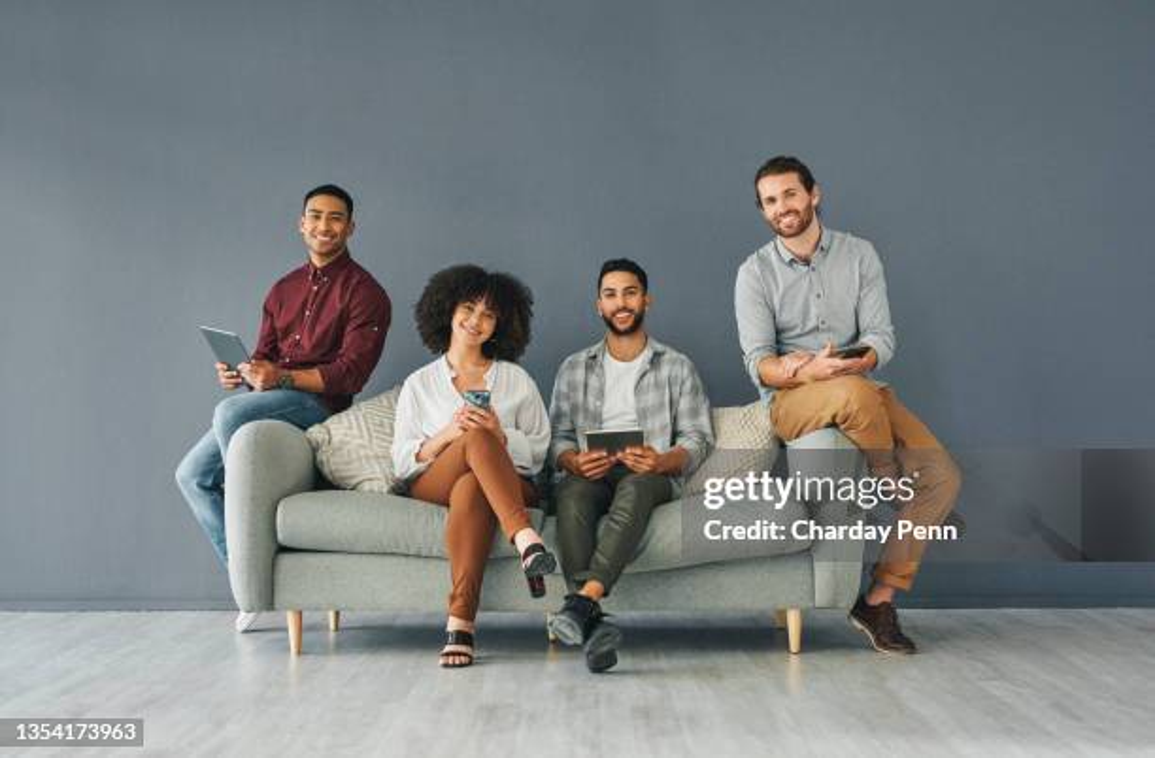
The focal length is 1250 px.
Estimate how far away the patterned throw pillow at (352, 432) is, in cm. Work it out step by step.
Edge pixels: (389, 389), (389, 493)
True size ≈ 30.7 cm
Apparent size = 493 - 389 = 104 px
Distance = focal length · true size / apparent size = 1250 · 30.7 / 104 = 369.0 cm
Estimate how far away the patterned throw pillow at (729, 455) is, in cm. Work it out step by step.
Edge pixels: (764, 404), (683, 496)
True size ≈ 37.4 cm
Apparent size = √((764 - 683)² + (496 - 404)²) = 123 px
Distance = focal length · true size / apparent size = 1250 · 37.4 / 123 = 380.1 cm
